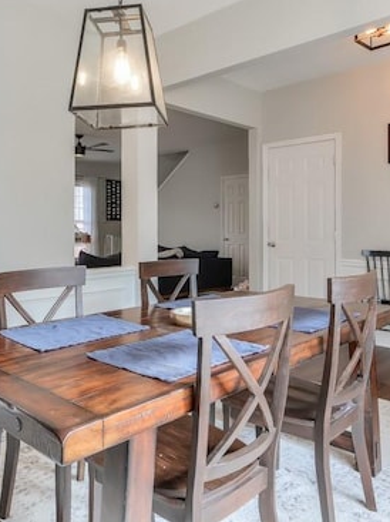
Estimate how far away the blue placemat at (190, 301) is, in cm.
232.5
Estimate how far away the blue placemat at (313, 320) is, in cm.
192.4
